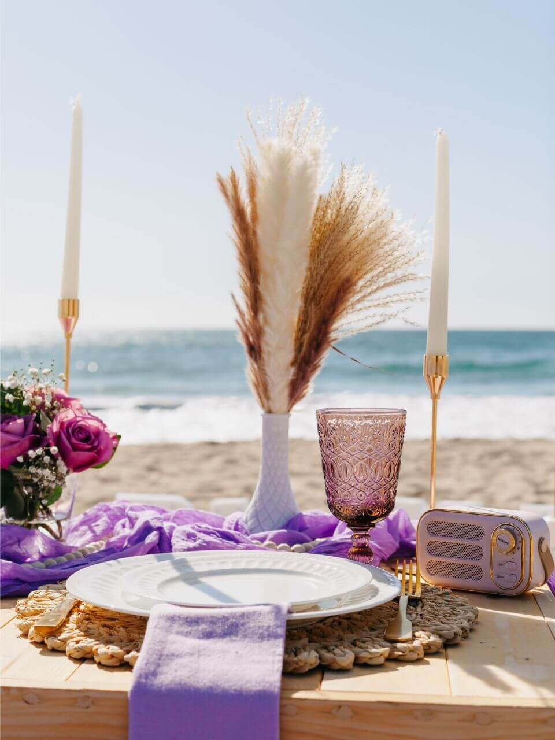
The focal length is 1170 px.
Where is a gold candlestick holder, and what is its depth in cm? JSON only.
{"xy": [435, 387], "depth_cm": 121.8}
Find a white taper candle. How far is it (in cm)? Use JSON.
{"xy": [439, 253], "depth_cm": 121.7}
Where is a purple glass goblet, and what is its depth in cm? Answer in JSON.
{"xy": [361, 467], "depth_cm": 108.9}
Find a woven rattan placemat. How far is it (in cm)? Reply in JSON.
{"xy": [300, 640], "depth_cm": 93.5}
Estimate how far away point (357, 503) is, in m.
1.096
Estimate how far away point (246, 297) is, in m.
1.273
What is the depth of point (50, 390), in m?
1.245
